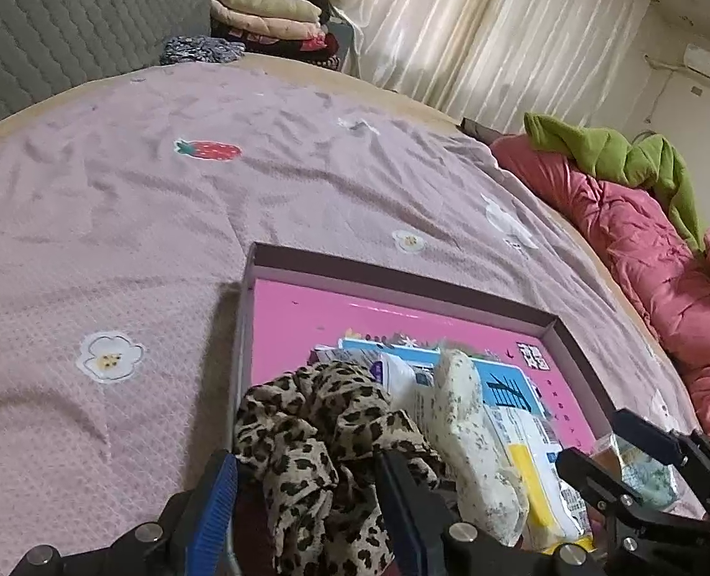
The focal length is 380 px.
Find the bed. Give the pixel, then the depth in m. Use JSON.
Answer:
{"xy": [65, 250], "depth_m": 0.205}

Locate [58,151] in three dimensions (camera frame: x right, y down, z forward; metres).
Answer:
(-0.294, -0.161, 0.290)

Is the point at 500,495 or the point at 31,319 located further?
the point at 31,319

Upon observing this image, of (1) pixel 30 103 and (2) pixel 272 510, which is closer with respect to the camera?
(2) pixel 272 510

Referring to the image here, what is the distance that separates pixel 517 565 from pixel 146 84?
2.368 ft

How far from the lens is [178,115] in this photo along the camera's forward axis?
0.447m

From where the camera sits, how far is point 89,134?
338mm

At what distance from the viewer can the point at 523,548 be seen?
149 mm

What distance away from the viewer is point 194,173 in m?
0.341

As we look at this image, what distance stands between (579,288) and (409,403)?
1.594 feet

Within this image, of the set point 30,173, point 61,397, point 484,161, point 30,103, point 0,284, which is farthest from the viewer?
point 484,161

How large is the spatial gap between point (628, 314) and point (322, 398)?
0.731 metres

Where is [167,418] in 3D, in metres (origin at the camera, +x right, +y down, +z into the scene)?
(-0.089, 0.060, 0.159)

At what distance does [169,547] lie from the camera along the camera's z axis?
58mm

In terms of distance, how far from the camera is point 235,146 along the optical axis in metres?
0.420

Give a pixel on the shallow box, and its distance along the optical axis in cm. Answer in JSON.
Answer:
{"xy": [407, 284], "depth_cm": 29.7}

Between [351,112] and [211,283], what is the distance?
0.606 meters

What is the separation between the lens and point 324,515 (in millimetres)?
106

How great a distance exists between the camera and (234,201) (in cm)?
32.7
